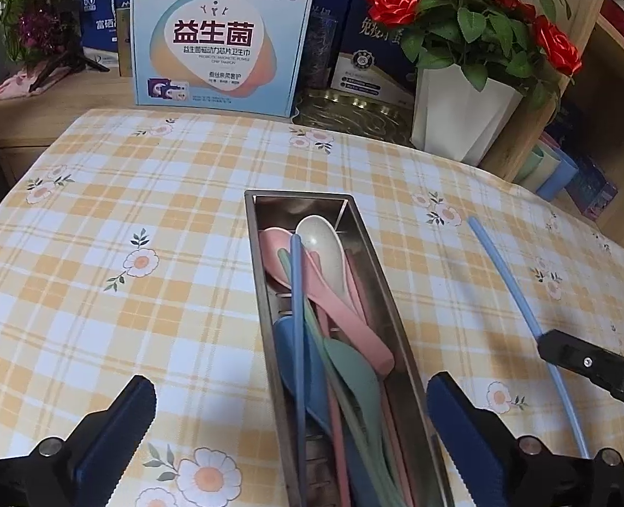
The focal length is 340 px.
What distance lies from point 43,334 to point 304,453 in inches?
8.43

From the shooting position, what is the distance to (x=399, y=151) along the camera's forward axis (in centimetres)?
47.0

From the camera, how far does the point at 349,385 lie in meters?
0.187

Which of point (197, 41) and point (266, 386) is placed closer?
point (266, 386)

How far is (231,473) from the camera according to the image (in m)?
0.169

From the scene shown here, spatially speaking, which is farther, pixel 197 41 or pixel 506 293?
pixel 197 41

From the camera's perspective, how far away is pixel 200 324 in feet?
0.764

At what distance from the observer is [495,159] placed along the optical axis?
49.4 centimetres

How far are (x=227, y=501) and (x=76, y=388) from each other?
12.8 cm

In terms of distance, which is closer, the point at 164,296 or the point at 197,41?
the point at 164,296

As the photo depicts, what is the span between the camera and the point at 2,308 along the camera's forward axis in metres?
0.192

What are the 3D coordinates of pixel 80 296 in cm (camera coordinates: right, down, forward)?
(-18.5, 3.2, 22.2)

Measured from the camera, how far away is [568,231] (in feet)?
1.589

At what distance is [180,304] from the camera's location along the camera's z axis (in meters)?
0.240

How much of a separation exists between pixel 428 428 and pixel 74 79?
89.3cm

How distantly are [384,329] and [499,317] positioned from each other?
160 millimetres

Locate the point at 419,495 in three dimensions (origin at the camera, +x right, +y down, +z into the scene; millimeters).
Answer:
(74, 154, 169)

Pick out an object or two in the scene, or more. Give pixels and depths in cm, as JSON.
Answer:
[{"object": "white spoon", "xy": [329, 250], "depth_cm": 28.9}, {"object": "boxed product", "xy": [220, 48], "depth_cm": 43.2}, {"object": "steel utensil tray", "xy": [416, 389], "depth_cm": 19.3}, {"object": "pink spoon", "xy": [345, 310], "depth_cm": 23.1}, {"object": "green spoon", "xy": [356, 392], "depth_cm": 18.5}, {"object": "blue spoon", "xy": [285, 349], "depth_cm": 21.0}]
